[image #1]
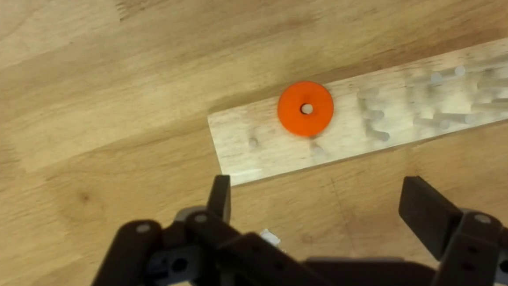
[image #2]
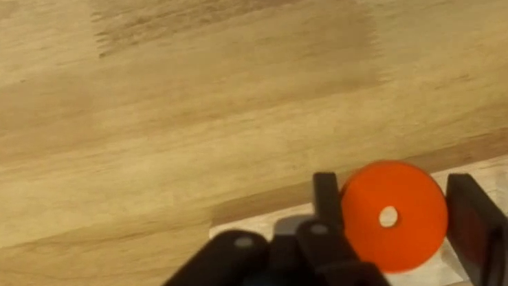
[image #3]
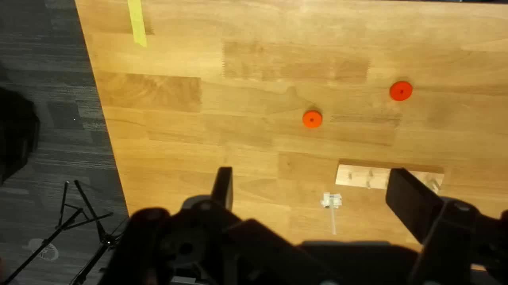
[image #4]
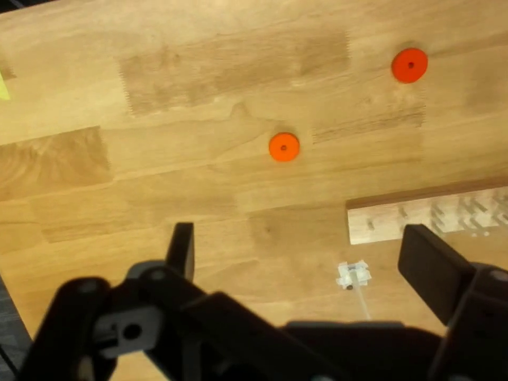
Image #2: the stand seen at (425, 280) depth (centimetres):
23.5
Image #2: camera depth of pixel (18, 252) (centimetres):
26.2
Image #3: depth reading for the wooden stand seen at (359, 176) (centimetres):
63.3
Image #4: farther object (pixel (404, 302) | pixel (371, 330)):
pixel (404, 302)
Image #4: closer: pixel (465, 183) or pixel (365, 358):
pixel (365, 358)
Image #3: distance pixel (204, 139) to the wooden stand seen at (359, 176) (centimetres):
34.9
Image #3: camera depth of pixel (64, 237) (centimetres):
201.7
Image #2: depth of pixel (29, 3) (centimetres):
25.8
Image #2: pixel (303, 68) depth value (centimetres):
24.8
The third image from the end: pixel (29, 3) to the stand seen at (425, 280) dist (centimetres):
23.4
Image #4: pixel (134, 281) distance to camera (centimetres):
11.3
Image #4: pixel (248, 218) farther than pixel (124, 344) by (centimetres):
42.6
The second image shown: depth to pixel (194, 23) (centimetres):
25.2
